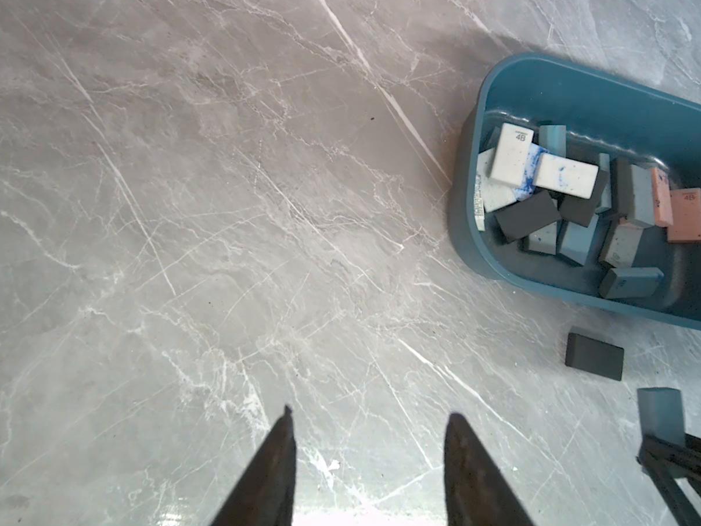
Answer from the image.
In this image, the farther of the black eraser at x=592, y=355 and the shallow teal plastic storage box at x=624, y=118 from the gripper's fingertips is the shallow teal plastic storage box.
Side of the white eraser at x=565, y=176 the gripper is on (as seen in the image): left
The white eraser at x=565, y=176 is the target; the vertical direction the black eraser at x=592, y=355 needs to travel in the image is up.
